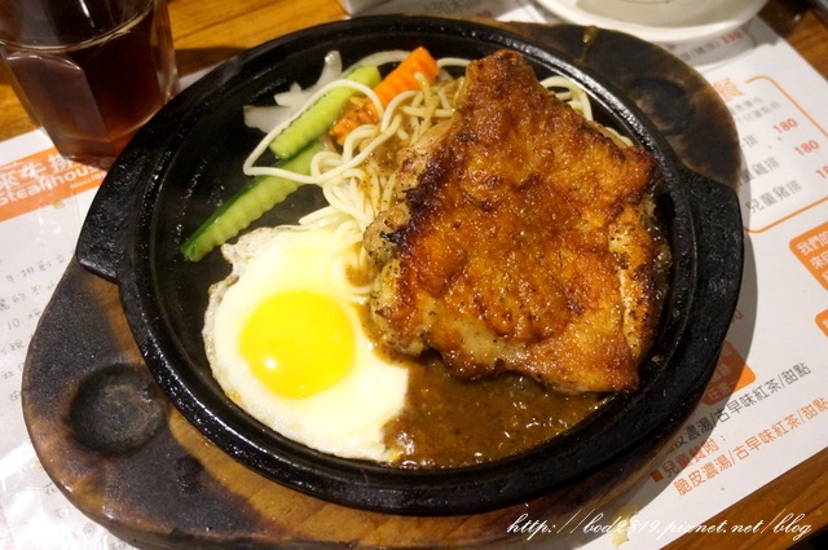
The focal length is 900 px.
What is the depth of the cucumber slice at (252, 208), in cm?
38.1
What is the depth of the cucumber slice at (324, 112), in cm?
40.1
